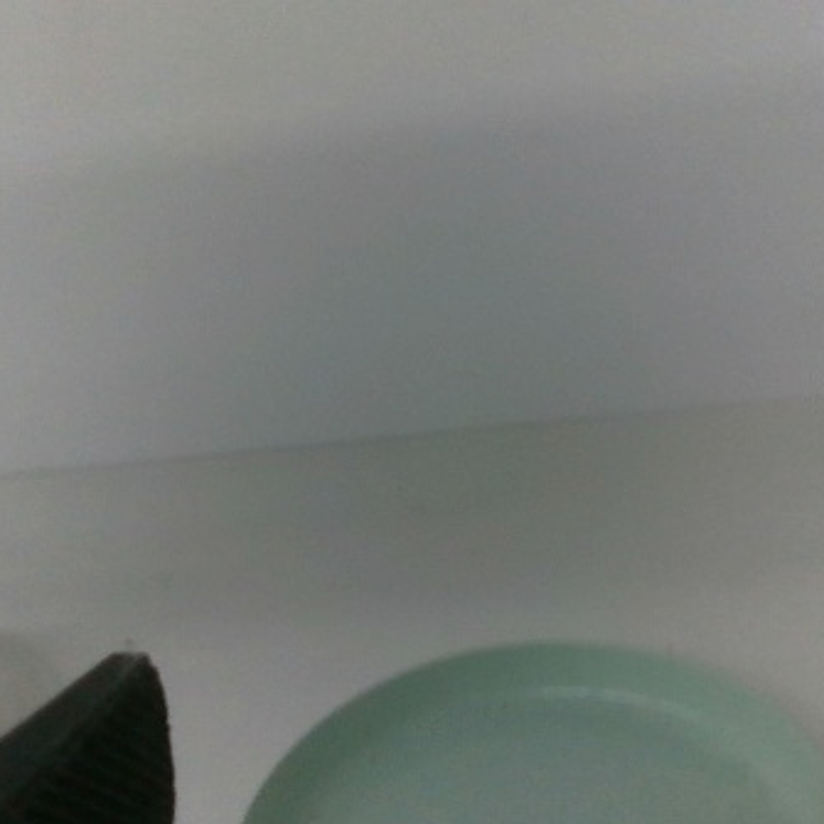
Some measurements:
Prompt: Quick check: fingertips to the mint bowl at pixel (537,768), along the approach axis, how far (cm)? Digits only.
Response: 22.1

Prompt: how far is the mint bowl at pixel (537,768) off the gripper line vertically in the hand cam
I need it in cm. Digits only. Use signs: + is up.
Response: -16.3

Prompt: Is the mint bowl at pixel (537,768) further left than the gripper is?
Response: Nope.

